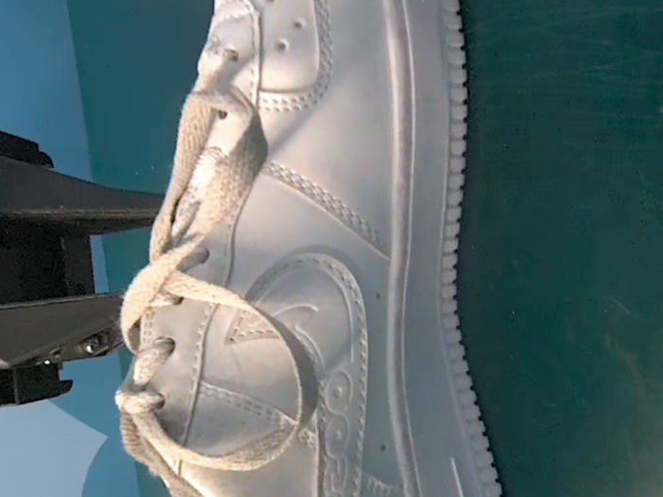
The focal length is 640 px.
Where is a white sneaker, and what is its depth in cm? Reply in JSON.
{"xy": [294, 398], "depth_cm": 17.2}
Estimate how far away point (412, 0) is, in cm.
18.3
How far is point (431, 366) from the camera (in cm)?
20.1
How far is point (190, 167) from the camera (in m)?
0.18
